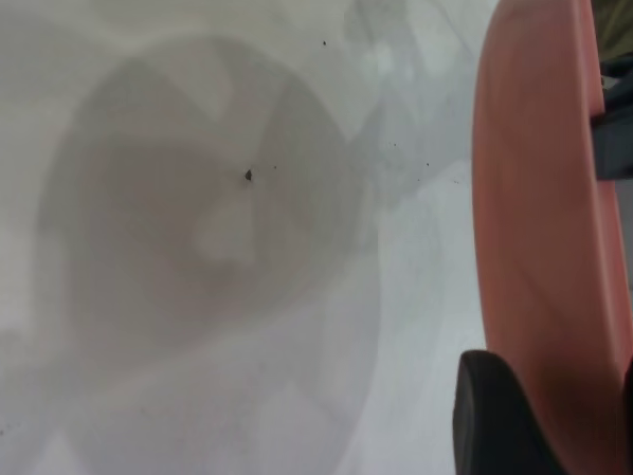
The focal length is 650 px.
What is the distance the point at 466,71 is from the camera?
0.47 meters

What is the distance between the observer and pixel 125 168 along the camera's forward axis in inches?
9.25

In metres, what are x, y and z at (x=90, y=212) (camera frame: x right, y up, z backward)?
(-0.077, 0.009, -0.222)

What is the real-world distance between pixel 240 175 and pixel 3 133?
103 millimetres

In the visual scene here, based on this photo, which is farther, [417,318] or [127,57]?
[417,318]

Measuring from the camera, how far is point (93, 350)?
219 mm

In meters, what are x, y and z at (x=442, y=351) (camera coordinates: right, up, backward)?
(0.081, -0.073, -0.413)

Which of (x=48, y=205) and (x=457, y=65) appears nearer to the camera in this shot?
(x=48, y=205)

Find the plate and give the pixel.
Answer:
(543, 201)

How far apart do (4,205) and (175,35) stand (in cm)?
10.0

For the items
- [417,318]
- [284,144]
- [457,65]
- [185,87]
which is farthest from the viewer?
[457,65]

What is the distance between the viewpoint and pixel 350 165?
35.2 cm

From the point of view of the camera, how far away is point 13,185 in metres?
0.20

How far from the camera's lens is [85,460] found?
0.21m

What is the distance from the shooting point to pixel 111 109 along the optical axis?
0.762ft

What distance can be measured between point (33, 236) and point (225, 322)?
89 millimetres

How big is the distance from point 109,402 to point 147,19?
14.2cm

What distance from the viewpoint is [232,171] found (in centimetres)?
27.9
